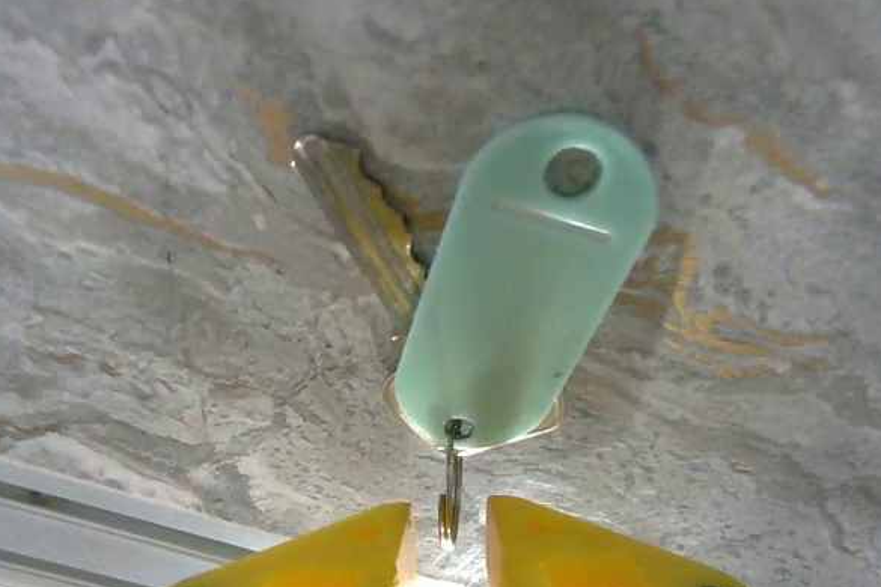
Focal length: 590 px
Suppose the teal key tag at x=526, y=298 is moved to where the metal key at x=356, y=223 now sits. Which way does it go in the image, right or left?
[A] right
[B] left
[B] left
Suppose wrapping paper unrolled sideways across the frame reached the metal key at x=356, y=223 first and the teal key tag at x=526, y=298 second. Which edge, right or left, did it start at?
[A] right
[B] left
[B] left
